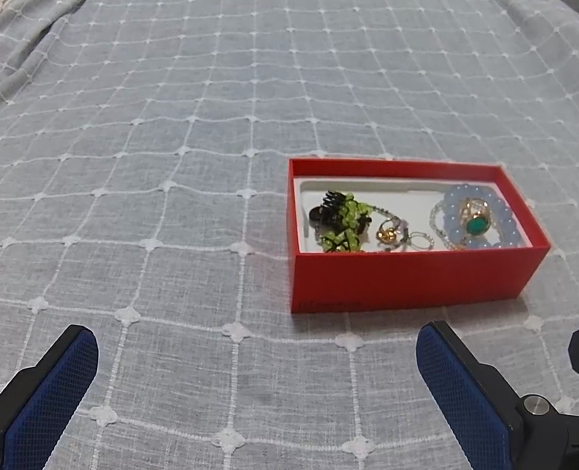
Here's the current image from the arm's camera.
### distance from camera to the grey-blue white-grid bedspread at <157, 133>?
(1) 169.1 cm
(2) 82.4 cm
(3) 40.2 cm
3

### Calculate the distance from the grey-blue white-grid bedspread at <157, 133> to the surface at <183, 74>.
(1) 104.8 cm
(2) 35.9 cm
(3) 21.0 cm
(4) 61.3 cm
3

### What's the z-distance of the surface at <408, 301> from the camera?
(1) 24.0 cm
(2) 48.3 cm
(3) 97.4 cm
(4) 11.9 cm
1

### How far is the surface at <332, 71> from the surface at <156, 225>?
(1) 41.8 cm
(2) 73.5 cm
1

